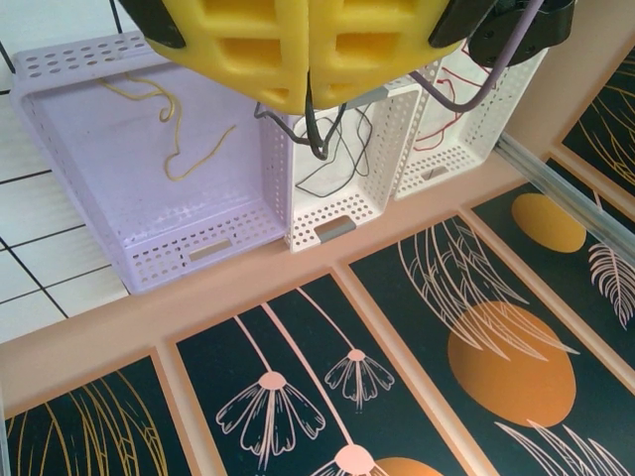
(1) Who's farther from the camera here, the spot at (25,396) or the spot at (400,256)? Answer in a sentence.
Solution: Comparing how far the spot at (25,396) and the spot at (400,256) are from the camera, the farther is the spot at (400,256).
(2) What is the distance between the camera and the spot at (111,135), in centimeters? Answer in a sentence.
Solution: The spot at (111,135) appears at a camera distance of 45.2 cm.
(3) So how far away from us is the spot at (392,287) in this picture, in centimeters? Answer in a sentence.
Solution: Seen from the camera, the spot at (392,287) lies at a depth of 76.9 cm.
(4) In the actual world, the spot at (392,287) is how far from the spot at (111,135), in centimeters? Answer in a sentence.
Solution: The spot at (392,287) and the spot at (111,135) sit about 54.4 cm from each other.
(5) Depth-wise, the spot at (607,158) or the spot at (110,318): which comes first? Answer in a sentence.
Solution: In the depth comparison of the spot at (607,158) and the spot at (110,318), the closer one is the spot at (110,318).
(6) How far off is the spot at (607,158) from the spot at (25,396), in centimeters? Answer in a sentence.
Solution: Measured point to point, the spot at (25,396) and the spot at (607,158) are 119.2 cm apart.
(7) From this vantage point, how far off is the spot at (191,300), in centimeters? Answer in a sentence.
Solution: The camera sees the spot at (191,300) at a depth of 71.0 cm.
